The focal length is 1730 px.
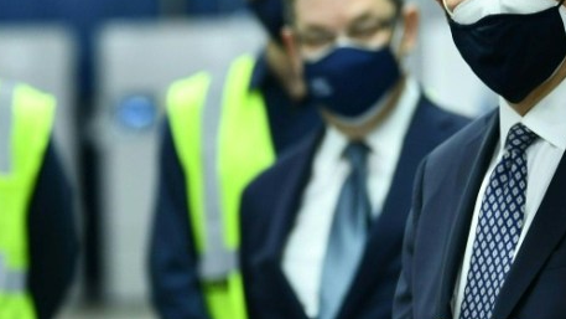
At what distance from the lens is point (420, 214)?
2.44 m

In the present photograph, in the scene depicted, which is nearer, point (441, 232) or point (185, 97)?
point (441, 232)

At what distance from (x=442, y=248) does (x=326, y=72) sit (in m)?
1.06

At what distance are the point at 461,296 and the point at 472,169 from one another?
0.19 metres

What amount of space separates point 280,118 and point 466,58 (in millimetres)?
1978

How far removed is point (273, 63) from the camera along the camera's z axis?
423 cm

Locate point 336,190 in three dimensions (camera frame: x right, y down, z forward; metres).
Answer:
(0.10, 0.06, 3.36)

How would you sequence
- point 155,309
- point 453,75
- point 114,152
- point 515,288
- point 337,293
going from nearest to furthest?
point 515,288, point 337,293, point 155,309, point 453,75, point 114,152

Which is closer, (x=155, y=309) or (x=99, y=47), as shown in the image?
(x=155, y=309)

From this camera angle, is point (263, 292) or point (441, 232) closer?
point (441, 232)

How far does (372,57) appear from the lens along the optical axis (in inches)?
131

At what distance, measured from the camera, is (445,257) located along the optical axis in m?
2.29

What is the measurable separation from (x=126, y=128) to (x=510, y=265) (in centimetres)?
1317

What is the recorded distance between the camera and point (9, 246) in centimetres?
420

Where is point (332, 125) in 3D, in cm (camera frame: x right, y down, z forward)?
(10, -7, 344)

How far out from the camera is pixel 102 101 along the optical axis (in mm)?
15664

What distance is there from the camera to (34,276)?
4.31 m

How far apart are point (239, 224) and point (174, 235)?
70 cm

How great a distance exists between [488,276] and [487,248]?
40 mm

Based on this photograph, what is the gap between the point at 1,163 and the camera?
4.26 metres

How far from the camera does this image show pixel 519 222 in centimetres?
219

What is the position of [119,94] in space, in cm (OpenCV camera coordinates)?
(-145, -57, 1532)

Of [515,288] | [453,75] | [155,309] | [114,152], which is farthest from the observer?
[114,152]
